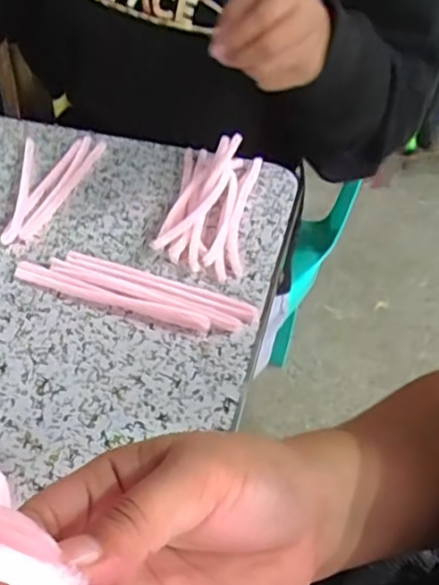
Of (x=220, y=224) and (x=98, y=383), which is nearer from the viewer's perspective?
(x=98, y=383)

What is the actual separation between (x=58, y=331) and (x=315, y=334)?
98.3 cm

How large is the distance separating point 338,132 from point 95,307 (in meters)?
0.269

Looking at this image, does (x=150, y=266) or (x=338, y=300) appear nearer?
(x=150, y=266)

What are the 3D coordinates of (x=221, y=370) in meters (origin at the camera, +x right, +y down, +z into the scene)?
(0.001, 0.050, 0.372)

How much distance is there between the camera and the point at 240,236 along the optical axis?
0.471 meters

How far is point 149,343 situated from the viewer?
0.385m

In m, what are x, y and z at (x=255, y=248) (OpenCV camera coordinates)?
(0.026, -0.032, 0.465)

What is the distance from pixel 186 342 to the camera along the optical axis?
38.9 cm

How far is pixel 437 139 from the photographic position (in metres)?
1.886

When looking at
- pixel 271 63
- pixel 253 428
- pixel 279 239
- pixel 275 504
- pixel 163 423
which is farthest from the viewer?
pixel 253 428

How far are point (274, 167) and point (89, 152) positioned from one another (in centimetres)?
16.1

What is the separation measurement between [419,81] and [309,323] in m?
0.736

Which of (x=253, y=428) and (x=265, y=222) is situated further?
(x=253, y=428)

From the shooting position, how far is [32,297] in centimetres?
40.7

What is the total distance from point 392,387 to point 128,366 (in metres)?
0.962

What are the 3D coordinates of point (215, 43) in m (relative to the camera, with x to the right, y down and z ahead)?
(-0.004, -0.154, 0.401)

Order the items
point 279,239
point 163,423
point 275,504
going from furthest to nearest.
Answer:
point 279,239
point 163,423
point 275,504

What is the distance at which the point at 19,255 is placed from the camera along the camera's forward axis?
0.437 meters

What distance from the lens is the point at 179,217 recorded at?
0.463 metres

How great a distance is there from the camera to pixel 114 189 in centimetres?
50.7

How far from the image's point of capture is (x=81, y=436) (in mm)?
329

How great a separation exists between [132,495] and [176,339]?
237mm
